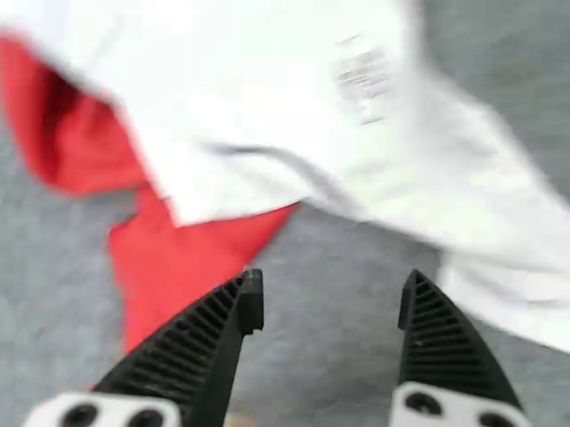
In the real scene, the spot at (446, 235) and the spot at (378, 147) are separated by 7 cm, point to point.
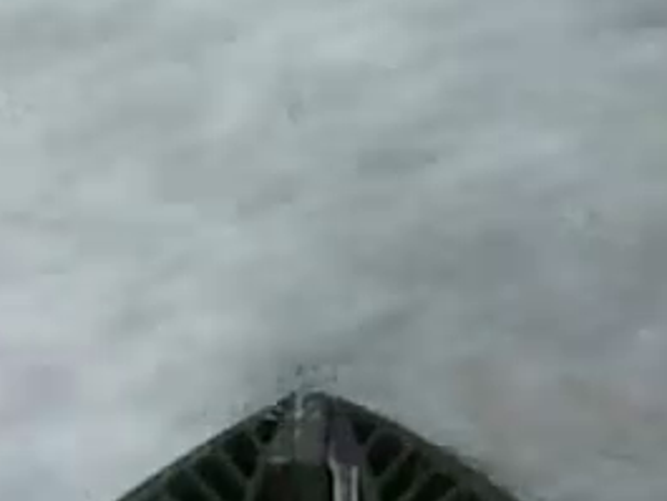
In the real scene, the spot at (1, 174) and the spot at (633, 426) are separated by 7 cm, point to point.
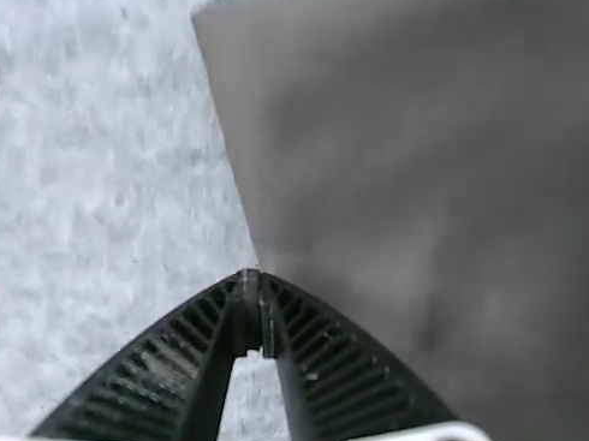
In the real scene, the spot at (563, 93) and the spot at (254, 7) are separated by 8 cm, point to point.
